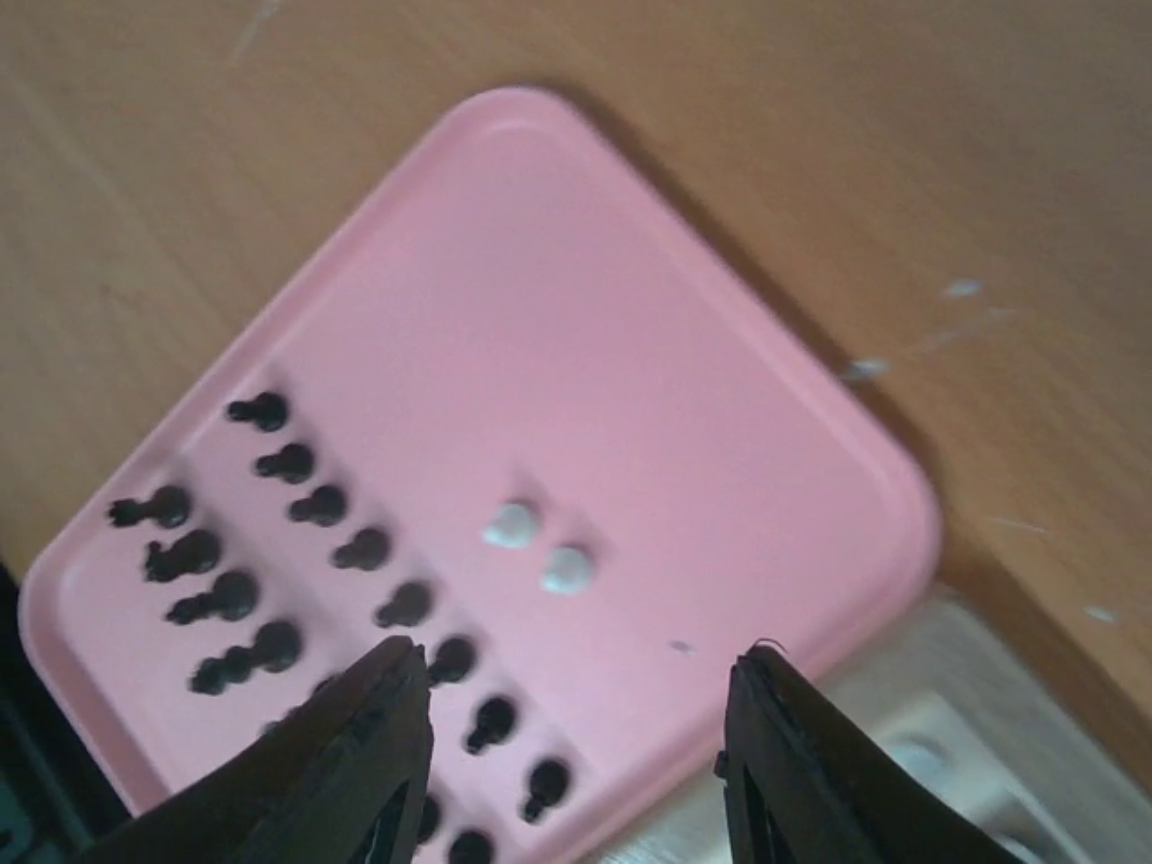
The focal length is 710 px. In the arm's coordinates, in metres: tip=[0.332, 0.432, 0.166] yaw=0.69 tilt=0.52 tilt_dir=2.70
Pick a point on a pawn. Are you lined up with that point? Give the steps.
Pawn: at (170, 504)
Where the gripper would land: (690, 542)
Offset right in the image ≈ -0.205 m
Offset up in the image ≈ 0.007 m
Image right, in the arm's axes = (cos(yaw), sin(yaw)) = (cos(0.69), sin(0.69)) = (0.771, 0.637)
Image up, in the arm's axes = (-sin(yaw), cos(yaw)) = (-0.637, 0.771)
Move = offset right × image right + offset up × image up = -0.205 × (0.771, 0.637) + 0.007 × (-0.637, 0.771) = (-0.163, -0.125) m
Goal = tip + move = (0.332, 0.432) + (-0.163, -0.125) = (0.169, 0.307) m
Distance to move = √((-0.163)² + (-0.125)²) = 0.205 m
Lined up (within 0.02 m)? 0.205 ≥ 0.02, so no
